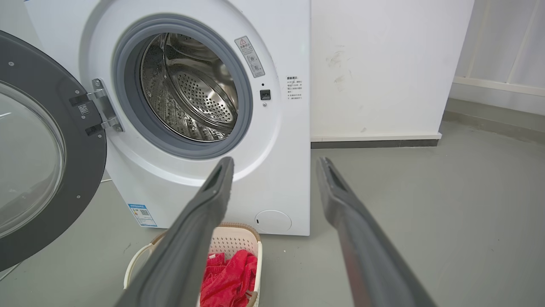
Q: Can you tell me which is farther away, pixel [408, 73] or pixel [62, 296]?
A: pixel [408, 73]
Q: Range to pixel [328, 123]? In inches, please. Just the number.
A: 42.8
Q: Pixel [455, 282] vs pixel [109, 205]: is the first one nearer the camera? (yes/no)
A: Yes
Q: What's the range from the camera to pixel [99, 79]? In inches, please. Just the number.
A: 19.7
Q: Please determine how far apart pixel [455, 282] and pixel [62, 296] are. In inches, please. Just the number.
A: 44.4
